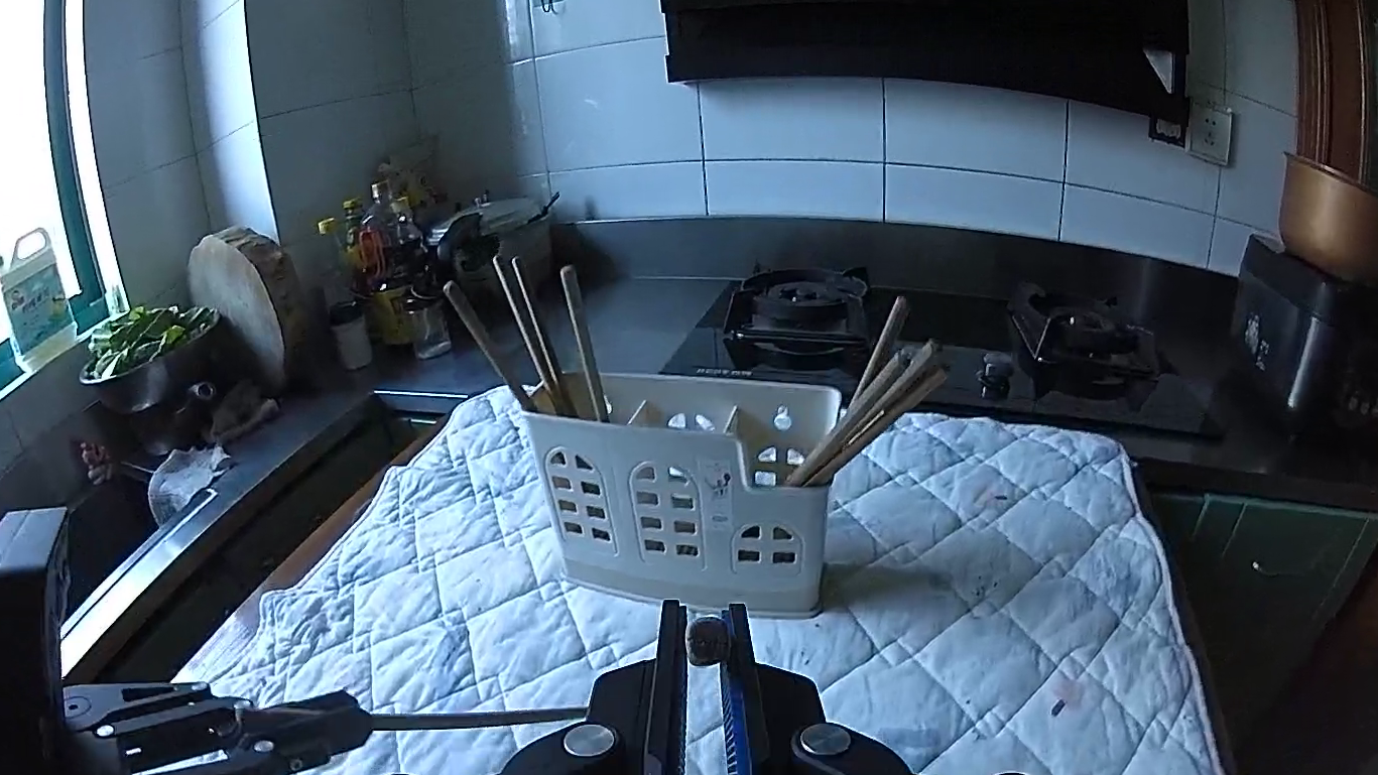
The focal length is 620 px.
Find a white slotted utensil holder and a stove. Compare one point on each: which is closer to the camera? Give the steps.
White slotted utensil holder: pixel (671, 501), depth ≈ 37.5 cm
Stove: pixel (1046, 356), depth ≈ 74.4 cm
Comparison: 37.5 < 74.4
Answer: white slotted utensil holder
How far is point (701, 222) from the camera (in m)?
1.084
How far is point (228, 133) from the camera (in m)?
0.773
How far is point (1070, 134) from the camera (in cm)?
80.5
